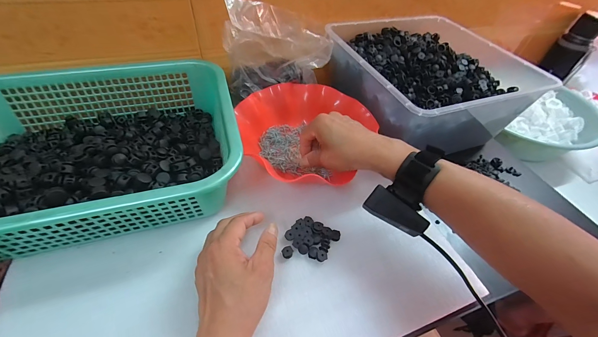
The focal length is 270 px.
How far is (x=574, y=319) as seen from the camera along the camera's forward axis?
0.22 m

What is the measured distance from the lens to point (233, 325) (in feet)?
0.78

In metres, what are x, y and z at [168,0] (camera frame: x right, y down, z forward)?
(-0.201, -0.260, 0.414)

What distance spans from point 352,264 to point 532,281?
0.18 m

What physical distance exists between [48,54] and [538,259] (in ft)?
2.20

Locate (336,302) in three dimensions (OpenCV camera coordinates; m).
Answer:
(0.043, 0.155, 0.311)

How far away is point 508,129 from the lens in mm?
600

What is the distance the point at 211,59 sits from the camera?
50.2cm

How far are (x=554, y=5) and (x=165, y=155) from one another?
3.584 feet

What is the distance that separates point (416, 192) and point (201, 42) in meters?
0.43

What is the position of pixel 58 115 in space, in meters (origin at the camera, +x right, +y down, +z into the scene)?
(-0.407, -0.090, 0.452)

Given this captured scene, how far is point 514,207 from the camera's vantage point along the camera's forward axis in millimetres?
243

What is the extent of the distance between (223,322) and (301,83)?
408 millimetres

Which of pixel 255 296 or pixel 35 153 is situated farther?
pixel 35 153

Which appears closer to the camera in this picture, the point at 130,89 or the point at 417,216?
the point at 417,216

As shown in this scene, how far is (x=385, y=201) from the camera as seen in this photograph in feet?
1.02

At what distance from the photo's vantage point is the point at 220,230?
0.977 ft

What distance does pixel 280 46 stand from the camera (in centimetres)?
52.1

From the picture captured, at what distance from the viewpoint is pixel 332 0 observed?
1.631 ft

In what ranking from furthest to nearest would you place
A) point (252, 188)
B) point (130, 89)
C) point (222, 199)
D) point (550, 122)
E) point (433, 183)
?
point (550, 122) > point (130, 89) > point (252, 188) > point (222, 199) > point (433, 183)

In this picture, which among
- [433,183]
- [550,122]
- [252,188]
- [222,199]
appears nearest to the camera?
[433,183]

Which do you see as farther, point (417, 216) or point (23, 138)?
point (23, 138)

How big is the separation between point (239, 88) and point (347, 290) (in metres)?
0.37
